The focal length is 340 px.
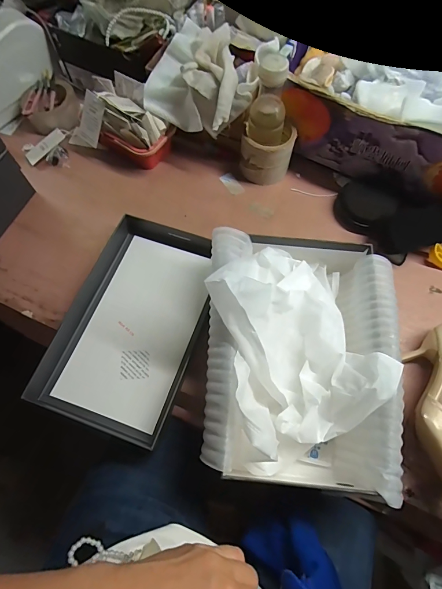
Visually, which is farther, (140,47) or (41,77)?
(41,77)

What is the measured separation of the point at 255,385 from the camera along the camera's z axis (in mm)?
430

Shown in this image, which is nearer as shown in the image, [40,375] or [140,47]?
[40,375]

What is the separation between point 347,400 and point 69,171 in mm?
606

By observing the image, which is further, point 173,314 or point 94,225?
point 94,225

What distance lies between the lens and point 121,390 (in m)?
0.465

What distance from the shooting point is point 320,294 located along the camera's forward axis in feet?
1.514

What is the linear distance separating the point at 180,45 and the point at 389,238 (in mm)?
453

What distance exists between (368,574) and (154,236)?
54.3 cm

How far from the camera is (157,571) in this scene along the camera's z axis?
0.767 feet

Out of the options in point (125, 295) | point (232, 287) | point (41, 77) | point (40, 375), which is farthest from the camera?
point (41, 77)

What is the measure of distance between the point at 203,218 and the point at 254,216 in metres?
0.088

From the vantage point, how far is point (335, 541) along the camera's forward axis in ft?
1.346

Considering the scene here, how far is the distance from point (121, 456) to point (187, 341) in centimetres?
17.8

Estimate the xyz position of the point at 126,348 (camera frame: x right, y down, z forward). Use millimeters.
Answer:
(-138, 79, 492)

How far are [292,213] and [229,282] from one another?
0.914 feet

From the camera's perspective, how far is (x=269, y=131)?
0.547 metres

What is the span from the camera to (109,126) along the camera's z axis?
1.889 feet

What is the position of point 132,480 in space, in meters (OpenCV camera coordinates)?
(-0.113, 0.238, 0.432)

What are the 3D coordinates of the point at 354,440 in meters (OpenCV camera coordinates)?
(0.159, 0.174, 0.402)

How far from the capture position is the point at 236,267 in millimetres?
434

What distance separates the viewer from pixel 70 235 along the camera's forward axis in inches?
22.63

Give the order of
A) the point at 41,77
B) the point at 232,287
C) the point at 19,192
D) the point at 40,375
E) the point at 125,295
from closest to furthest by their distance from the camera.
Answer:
the point at 232,287
the point at 40,375
the point at 125,295
the point at 19,192
the point at 41,77
